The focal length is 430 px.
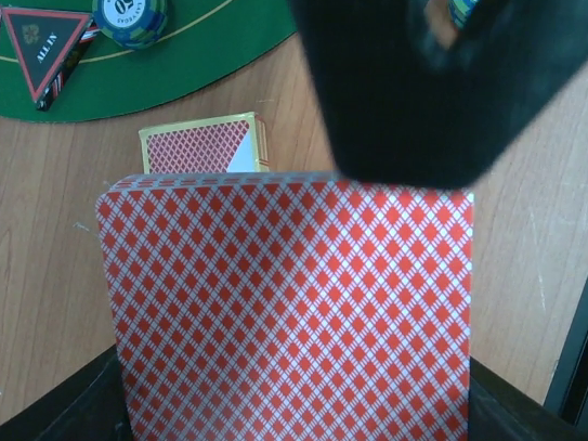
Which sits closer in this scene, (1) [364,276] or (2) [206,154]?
(1) [364,276]

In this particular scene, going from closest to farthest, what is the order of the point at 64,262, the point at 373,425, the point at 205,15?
the point at 373,425 → the point at 205,15 → the point at 64,262

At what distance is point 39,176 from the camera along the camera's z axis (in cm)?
26.3

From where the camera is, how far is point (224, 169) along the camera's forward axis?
21.6cm

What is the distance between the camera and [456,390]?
0.233ft

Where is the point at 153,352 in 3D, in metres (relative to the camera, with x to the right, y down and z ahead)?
(-0.026, 0.024, 0.077)

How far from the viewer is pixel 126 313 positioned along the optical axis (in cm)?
7.6

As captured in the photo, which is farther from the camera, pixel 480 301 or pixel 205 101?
pixel 205 101

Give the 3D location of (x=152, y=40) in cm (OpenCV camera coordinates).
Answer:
(-8.1, -10.2, 23.7)

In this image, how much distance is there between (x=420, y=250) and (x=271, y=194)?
0.026 m

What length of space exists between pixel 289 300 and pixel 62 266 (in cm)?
24.0

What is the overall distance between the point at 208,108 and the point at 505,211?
0.166 metres

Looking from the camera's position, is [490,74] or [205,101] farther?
[205,101]

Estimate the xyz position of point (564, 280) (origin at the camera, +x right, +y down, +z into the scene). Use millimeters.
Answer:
(131, 29, 207)

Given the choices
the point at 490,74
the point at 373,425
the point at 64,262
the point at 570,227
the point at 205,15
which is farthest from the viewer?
the point at 64,262

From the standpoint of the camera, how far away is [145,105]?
0.799 ft

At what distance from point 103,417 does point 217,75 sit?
0.201 metres

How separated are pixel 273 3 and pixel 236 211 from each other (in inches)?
7.62

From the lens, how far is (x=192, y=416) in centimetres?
6.3

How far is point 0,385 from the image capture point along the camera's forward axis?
276 millimetres

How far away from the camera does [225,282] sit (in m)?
0.073

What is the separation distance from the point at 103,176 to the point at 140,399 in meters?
0.204

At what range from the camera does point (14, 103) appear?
261 millimetres
